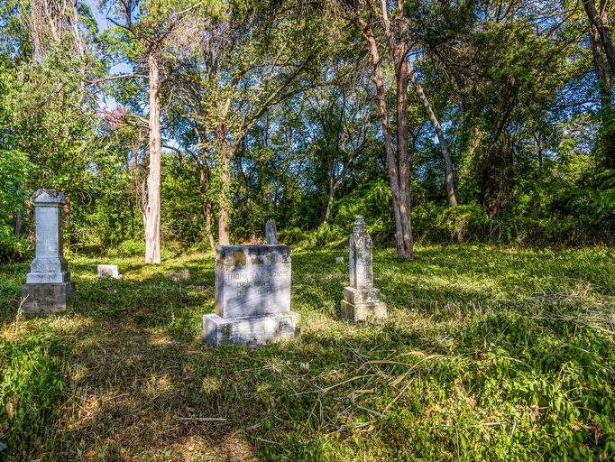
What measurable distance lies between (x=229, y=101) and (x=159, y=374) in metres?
12.9

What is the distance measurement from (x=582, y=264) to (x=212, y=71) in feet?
48.0

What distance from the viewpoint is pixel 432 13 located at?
10472mm

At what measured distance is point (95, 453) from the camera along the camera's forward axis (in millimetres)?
2396

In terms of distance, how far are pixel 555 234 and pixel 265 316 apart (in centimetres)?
1096

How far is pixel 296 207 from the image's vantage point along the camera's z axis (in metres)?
22.4

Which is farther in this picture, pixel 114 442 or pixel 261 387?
pixel 261 387

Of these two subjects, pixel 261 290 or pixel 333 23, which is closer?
pixel 261 290

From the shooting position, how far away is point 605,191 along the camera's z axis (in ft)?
32.7

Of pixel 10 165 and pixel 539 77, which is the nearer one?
pixel 10 165

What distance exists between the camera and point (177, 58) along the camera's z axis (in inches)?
511

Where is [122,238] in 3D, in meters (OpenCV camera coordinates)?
(-10.07, 0.43, 18.65)

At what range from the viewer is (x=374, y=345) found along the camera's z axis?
426cm

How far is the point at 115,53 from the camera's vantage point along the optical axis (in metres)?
13.6

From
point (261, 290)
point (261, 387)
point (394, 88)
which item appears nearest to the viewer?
point (261, 387)

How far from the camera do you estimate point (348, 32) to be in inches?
509

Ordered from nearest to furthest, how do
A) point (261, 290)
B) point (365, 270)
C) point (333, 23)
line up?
1. point (261, 290)
2. point (365, 270)
3. point (333, 23)

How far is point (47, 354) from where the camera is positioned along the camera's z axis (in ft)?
11.3

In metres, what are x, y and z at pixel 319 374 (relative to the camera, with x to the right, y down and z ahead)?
(0.12, 1.46, 3.55)

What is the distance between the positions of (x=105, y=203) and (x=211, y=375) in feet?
57.2

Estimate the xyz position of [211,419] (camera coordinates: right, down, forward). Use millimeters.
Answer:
(-801, 1563, 2843)

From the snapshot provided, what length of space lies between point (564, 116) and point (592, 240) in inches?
308

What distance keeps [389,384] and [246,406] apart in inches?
49.5
